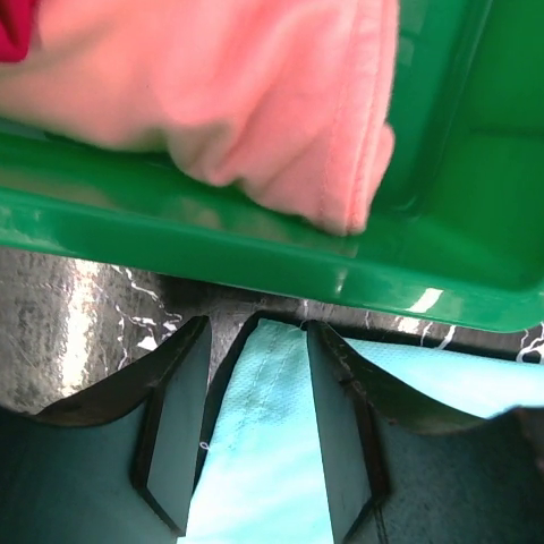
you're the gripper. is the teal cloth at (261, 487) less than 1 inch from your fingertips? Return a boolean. False
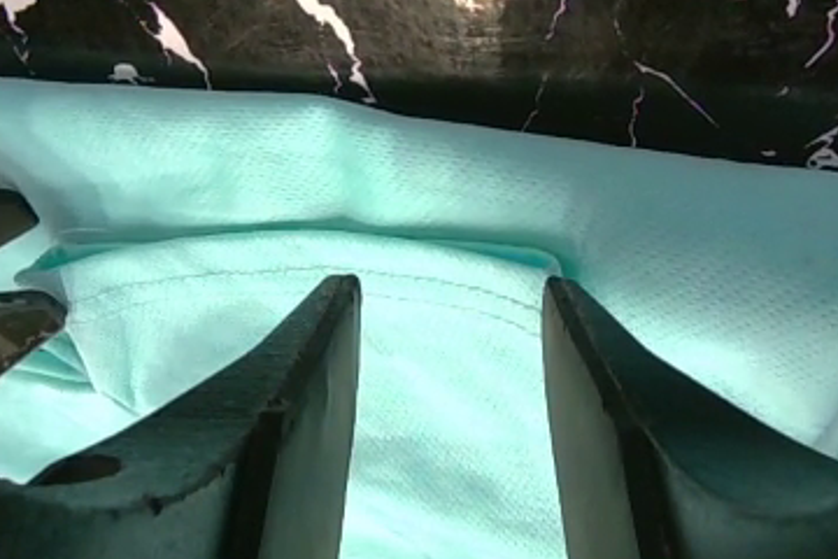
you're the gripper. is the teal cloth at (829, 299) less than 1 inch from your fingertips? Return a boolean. False
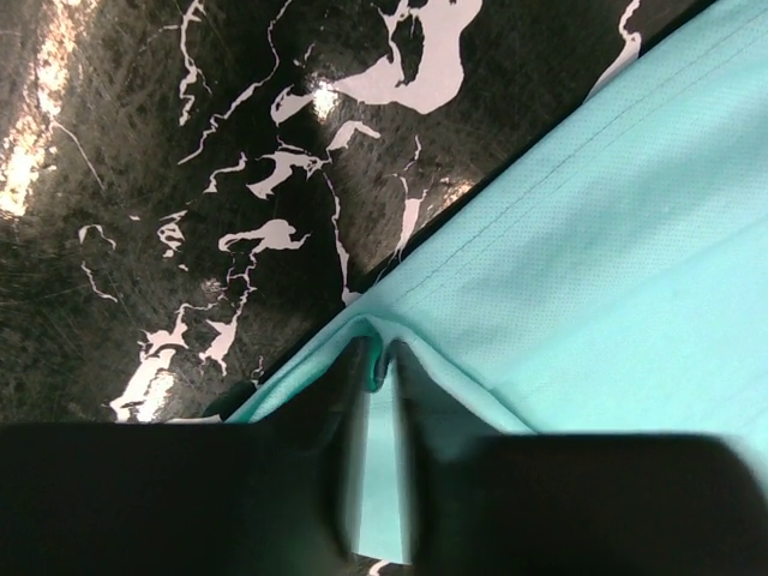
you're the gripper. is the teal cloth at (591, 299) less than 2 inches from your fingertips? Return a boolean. False
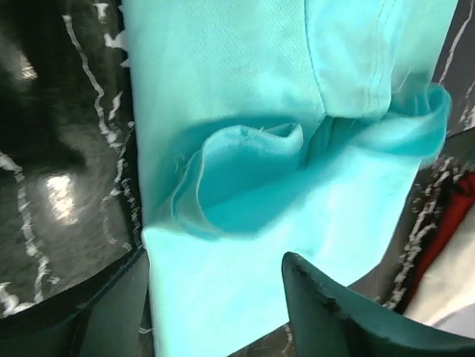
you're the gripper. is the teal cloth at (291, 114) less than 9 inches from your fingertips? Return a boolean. True
